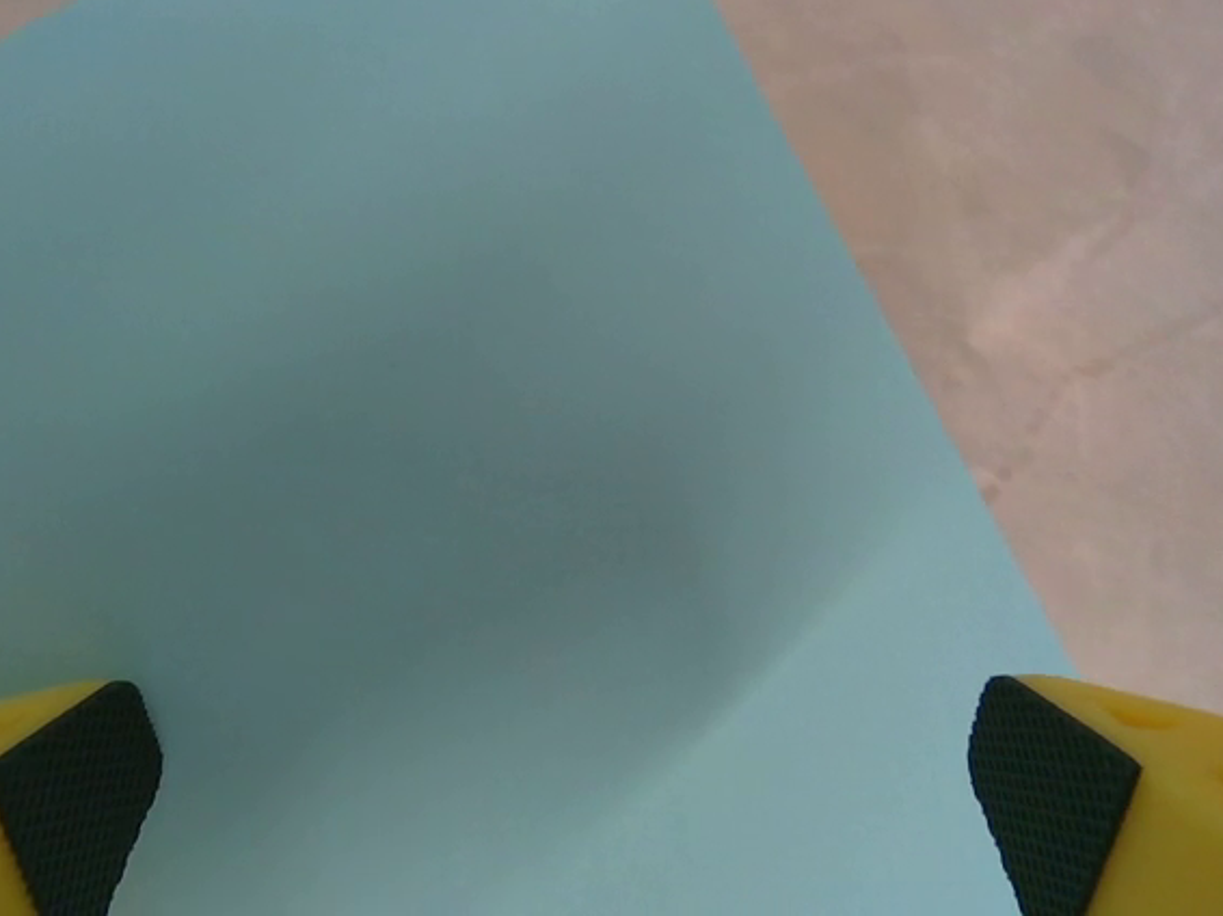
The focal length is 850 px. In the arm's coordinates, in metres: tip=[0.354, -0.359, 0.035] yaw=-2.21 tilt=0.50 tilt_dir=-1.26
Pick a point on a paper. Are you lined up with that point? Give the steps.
Paper: at (392, 374)
Going straight down, the gripper lands at: (521, 675)
Offset right in the image ≈ -0.015 m
Offset up in the image ≈ 0.039 m
Image right, in the arm's axes = (cos(yaw), sin(yaw)) = (cos(-2.21), sin(-2.21)) = (-0.597, -0.803)
Image up, in the arm's axes = (-sin(yaw), cos(yaw)) = (0.803, -0.597)
Move = offset right · image right + offset up · image up = -0.015 · (-0.597, -0.803) + 0.039 · (0.803, -0.597) = (0.040, -0.011) m
New position = tip + move = (0.354, -0.359) + (0.040, -0.011) = (0.394, -0.370) m
Distance to move = √(0.040² + (-0.011)²) = 0.041 m
Lined up (within 0.02 m)? 0.041 ≥ 0.02, so no
